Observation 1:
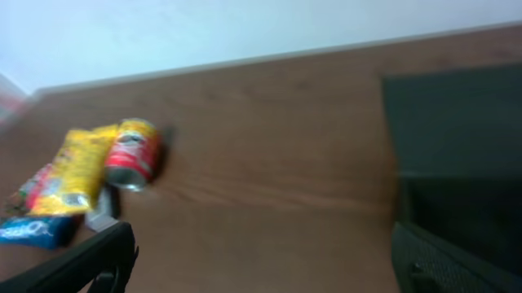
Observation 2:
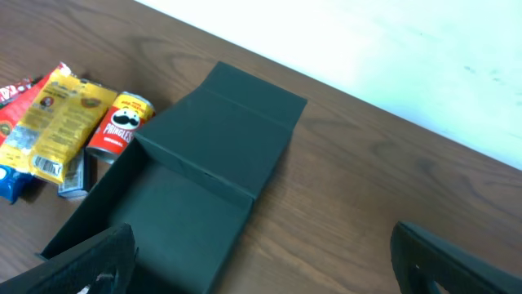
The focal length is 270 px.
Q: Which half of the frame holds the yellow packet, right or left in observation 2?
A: left
